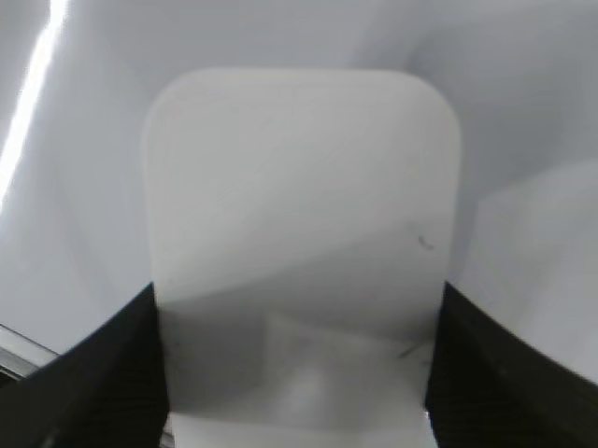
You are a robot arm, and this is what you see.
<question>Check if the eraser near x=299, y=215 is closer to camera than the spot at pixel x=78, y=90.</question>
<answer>yes</answer>
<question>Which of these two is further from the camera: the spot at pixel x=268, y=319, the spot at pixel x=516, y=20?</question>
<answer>the spot at pixel x=516, y=20</answer>
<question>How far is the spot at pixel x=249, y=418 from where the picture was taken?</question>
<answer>roughly 0.106 meters</answer>
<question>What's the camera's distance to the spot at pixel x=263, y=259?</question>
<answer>roughly 0.093 meters</answer>
